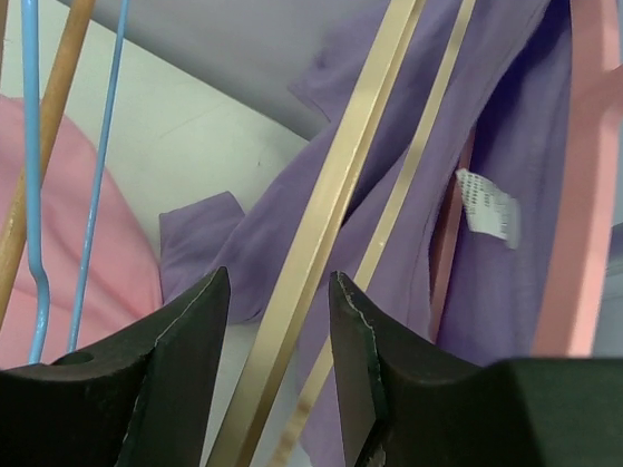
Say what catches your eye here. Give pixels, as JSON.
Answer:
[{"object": "beige hanger", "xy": [325, 224]}, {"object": "thin blue hanger", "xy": [104, 145]}, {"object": "pink hanger", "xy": [581, 157]}]

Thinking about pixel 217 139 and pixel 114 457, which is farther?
pixel 217 139

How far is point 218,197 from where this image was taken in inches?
19.18

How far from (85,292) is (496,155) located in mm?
395

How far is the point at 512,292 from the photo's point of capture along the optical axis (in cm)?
16.6

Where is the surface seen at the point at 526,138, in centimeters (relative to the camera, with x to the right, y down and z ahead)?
(8.5, -3.7, 17.3)

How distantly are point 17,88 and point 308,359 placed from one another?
0.427 m

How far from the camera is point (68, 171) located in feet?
1.493

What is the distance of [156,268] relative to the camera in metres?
0.454

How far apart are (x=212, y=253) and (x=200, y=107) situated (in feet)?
0.645

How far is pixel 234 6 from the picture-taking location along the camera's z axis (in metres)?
0.457

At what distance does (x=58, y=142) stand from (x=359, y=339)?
48.4cm

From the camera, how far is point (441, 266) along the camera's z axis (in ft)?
0.644

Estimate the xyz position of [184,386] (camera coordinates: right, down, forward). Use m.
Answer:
(-0.026, 0.031, 0.087)

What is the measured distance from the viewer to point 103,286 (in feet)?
1.411

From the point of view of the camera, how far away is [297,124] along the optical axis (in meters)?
0.562

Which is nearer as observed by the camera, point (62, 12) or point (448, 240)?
point (448, 240)
